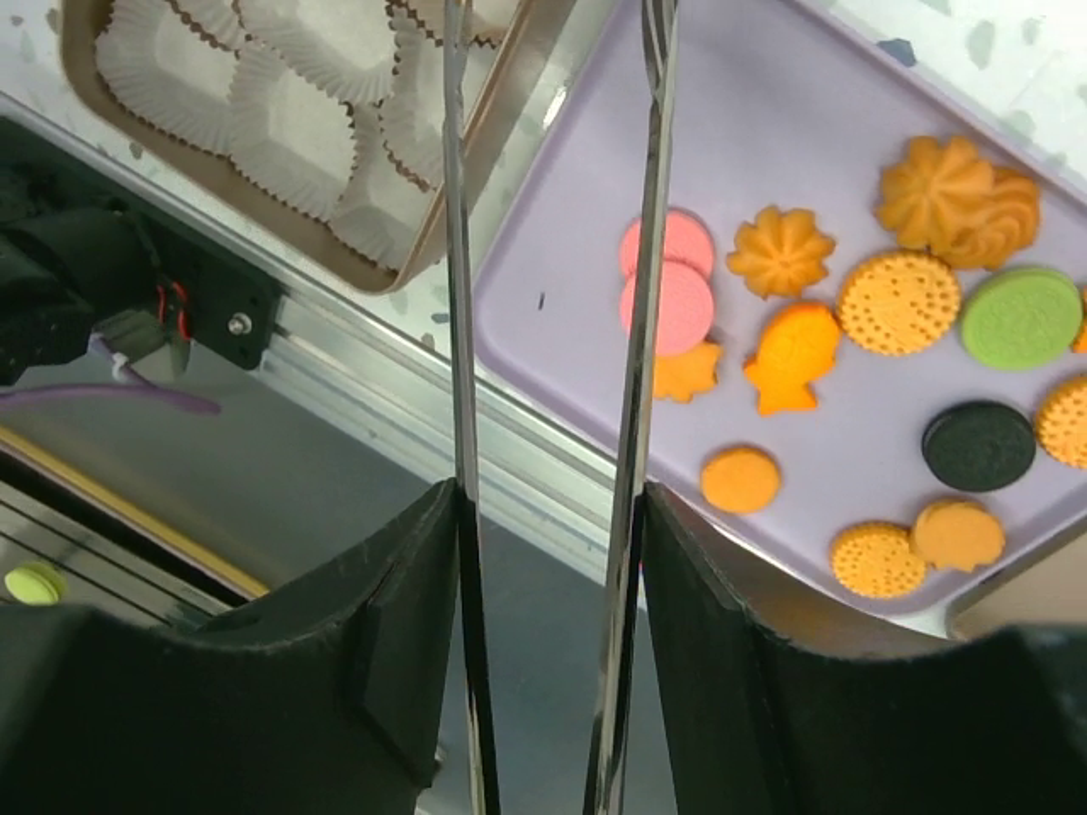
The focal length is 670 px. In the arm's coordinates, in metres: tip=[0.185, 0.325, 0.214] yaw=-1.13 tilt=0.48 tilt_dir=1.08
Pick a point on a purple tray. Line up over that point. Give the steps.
Purple tray: at (794, 111)
Where the gripper would land: (673, 272)
Error right in the picture ≈ 0.042 m
Error up in the picture ≈ 0.069 m
Picture right, in the arm's axes = (cos(yaw), sin(yaw)) = (cos(-1.13), sin(-1.13)) = (0.427, -0.904)
Picture up, in the arm's axes = (-sin(yaw), cos(yaw)) = (0.904, 0.427)
Move = error right × picture right + error up × picture up = 0.042 × (0.427, -0.904) + 0.069 × (0.904, 0.427) = (0.080, -0.009) m
Goal = tip + move = (0.185, 0.325) + (0.080, -0.009) = (0.265, 0.316) m
Distance to move = √(0.080² + (-0.009)²) = 0.081 m
Lined up before the move (within 0.02 m)? 0.081 ≥ 0.02, so no
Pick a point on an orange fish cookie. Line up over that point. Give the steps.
Orange fish cookie: at (799, 343)
Where the gripper would land: (673, 272)
Error right in the picture ≈ 0.060 m
Error up in the picture ≈ -0.028 m
Picture right, in the arm's axes = (cos(yaw), sin(yaw)) = (cos(-1.13), sin(-1.13)) = (0.427, -0.904)
Picture up, in the arm's axes = (-sin(yaw), cos(yaw)) = (0.904, 0.427)
Move = error right × picture right + error up × picture up = 0.060 × (0.427, -0.904) + (-0.028) × (0.904, 0.427) = (0.000, -0.066) m
Goal = tip + move = (0.185, 0.325) + (0.000, -0.066) = (0.185, 0.259) m
Distance to move = √(0.000² + (-0.066)²) = 0.066 m
Lined up before the move (within 0.02 m)? 0.066 ≥ 0.02, so no
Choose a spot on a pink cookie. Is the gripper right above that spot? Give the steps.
Pink cookie: at (685, 323)
Where the gripper would land: (673, 272)
Error right in the picture ≈ 0.007 m
Error up in the picture ≈ -0.022 m
Picture right, in the arm's axes = (cos(yaw), sin(yaw)) = (cos(-1.13), sin(-1.13)) = (0.427, -0.904)
Picture up, in the arm's axes = (-sin(yaw), cos(yaw)) = (0.904, 0.427)
Move = error right × picture right + error up × picture up = 0.007 × (0.427, -0.904) + (-0.022) × (0.904, 0.427) = (-0.017, -0.016) m
Goal = tip + move = (0.185, 0.325) + (-0.017, -0.016) = (0.168, 0.309) m
Distance to move = √((-0.017)² + (-0.016)²) = 0.023 m
Lined up (within 0.02 m)? 0.023 ≥ 0.02, so no
